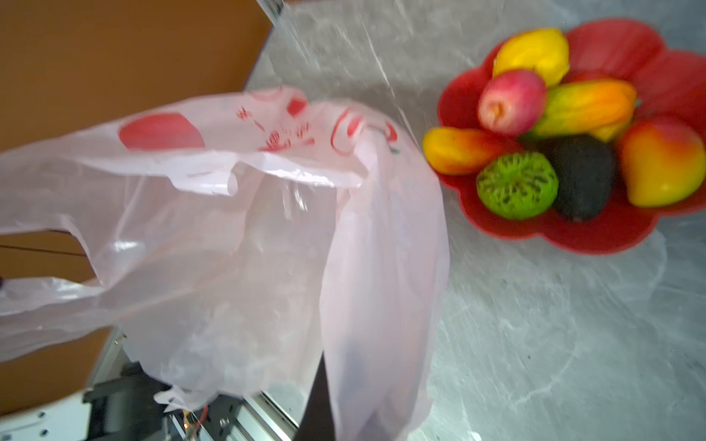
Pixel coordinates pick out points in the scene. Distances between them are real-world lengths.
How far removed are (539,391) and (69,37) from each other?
80.1 cm

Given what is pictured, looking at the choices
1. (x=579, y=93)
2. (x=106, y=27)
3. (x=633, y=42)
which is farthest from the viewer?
(x=106, y=27)

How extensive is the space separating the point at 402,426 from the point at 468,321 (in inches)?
10.55

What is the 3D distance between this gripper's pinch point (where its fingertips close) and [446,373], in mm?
262

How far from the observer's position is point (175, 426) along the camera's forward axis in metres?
0.43

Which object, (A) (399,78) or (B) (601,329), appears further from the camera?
(A) (399,78)

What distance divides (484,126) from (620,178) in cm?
13.8

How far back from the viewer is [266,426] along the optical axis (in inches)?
14.41

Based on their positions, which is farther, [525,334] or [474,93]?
[474,93]

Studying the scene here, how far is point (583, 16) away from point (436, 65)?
186 millimetres

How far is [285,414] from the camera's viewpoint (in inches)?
14.13

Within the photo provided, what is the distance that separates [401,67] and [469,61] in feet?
0.35

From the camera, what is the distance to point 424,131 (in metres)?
0.38

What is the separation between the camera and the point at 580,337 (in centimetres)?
25.1

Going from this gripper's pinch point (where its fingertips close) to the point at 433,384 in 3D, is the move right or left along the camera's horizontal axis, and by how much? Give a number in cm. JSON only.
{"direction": "right", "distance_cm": 10.6}

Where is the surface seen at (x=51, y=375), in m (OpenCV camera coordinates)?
(-0.613, 0.318, 0.516)

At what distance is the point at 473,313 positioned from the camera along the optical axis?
0.964ft

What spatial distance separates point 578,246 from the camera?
234 mm

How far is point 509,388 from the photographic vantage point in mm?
264

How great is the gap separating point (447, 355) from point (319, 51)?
0.56 meters

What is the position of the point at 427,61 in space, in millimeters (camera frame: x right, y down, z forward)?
(138, -236, 410)

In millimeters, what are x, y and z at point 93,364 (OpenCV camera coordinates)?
(-579, 326, 571)

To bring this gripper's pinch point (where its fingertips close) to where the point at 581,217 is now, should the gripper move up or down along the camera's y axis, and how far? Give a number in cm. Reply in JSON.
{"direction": "up", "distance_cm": 4.7}

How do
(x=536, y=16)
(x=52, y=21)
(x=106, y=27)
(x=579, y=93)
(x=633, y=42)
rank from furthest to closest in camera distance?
(x=106, y=27)
(x=52, y=21)
(x=536, y=16)
(x=633, y=42)
(x=579, y=93)

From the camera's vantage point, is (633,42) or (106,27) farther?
(106,27)

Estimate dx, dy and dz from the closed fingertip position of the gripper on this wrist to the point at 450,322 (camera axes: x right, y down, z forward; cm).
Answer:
(13.0, 7.4, 20.7)

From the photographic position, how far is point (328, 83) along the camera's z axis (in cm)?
49.4
